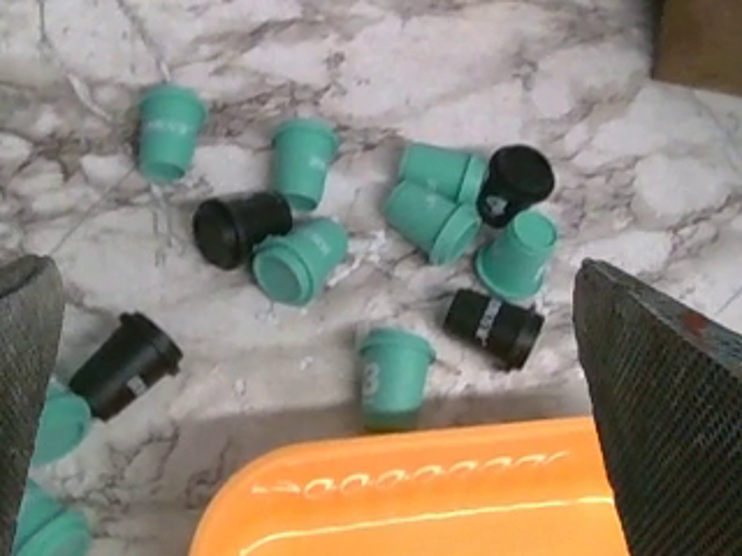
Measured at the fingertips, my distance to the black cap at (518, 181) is 13 inches.
